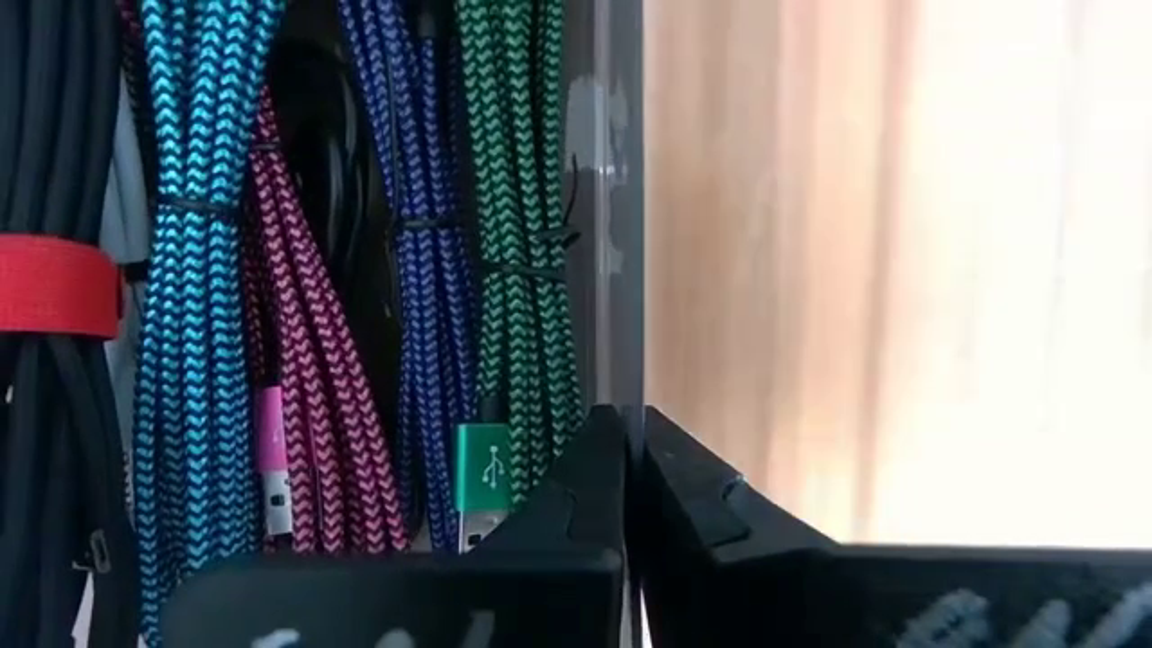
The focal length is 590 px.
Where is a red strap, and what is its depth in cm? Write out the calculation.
Position in the image: (53, 287)
Edge pixels: (56, 334), (63, 239)
Apparent size = sqrt((63 - 56)^2 + (334 - 239)^2) = 95 px
True size: about 1.6 cm
Distance from the camera = focal length * true size / apparent size = 590 * 1.6 / 95 = 9.9 cm
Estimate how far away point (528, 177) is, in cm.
11.3
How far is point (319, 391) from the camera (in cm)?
11.5
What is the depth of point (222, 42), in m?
0.10
